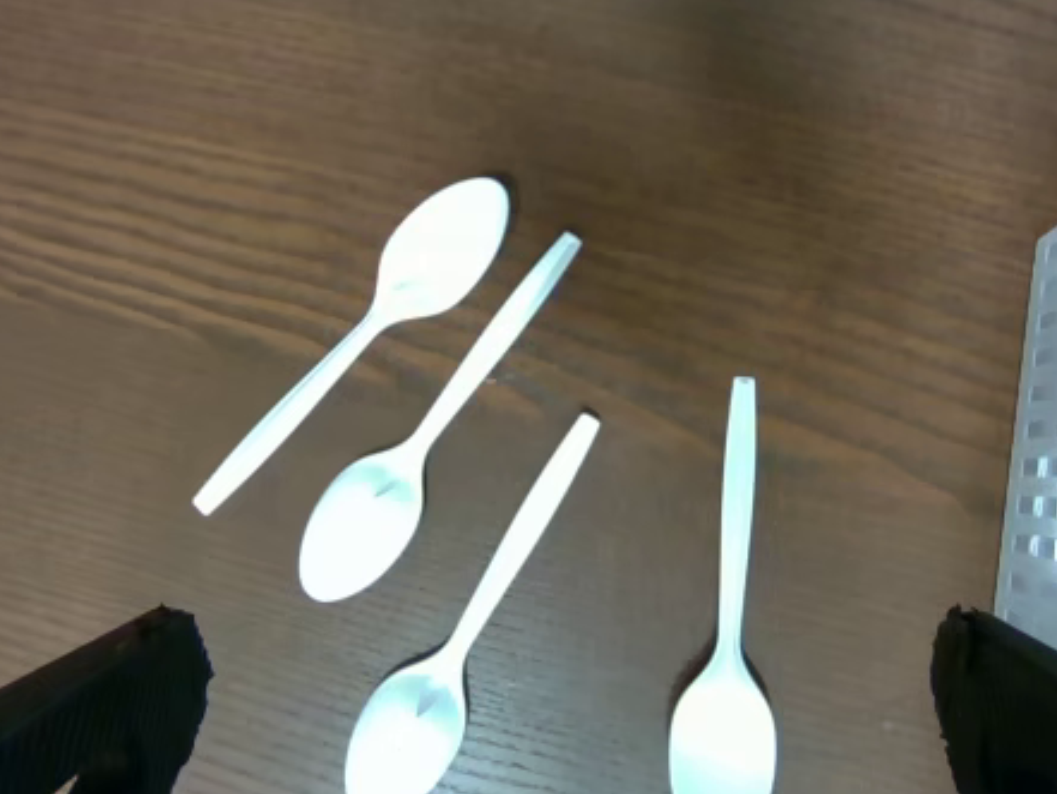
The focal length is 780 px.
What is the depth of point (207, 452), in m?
0.30
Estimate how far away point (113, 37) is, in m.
0.32
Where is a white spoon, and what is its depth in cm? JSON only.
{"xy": [365, 519], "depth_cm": 29.4}
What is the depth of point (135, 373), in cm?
30.5
